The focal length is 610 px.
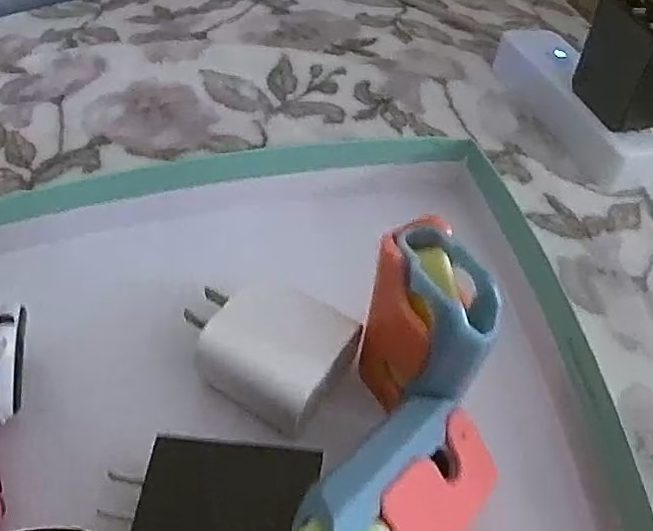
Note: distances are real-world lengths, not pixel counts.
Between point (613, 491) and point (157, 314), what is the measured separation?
182 millimetres

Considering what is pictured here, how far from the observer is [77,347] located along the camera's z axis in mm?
217

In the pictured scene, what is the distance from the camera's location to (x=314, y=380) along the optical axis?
0.187m

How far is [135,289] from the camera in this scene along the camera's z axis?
0.236 meters

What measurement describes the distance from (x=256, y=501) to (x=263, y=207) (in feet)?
0.464

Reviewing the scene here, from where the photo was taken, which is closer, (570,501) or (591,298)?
(570,501)

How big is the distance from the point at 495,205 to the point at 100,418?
184mm

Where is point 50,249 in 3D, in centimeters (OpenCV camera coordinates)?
(-11.8, -1.1, 24.7)

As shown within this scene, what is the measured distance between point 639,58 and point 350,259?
7.23 inches

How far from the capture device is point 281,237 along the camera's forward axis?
258 millimetres

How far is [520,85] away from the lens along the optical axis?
352 millimetres

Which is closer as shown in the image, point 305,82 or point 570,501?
point 570,501

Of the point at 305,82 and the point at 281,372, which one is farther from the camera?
the point at 305,82

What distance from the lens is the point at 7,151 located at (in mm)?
294

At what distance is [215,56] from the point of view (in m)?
0.354

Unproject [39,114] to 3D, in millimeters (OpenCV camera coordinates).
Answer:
(-155, -94, 316)

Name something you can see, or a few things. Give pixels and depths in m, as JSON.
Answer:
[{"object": "black plug", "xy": [226, 506], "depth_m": 0.159}, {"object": "tray", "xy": [579, 367], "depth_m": 0.212}]

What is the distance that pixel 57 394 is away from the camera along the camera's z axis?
0.204 m
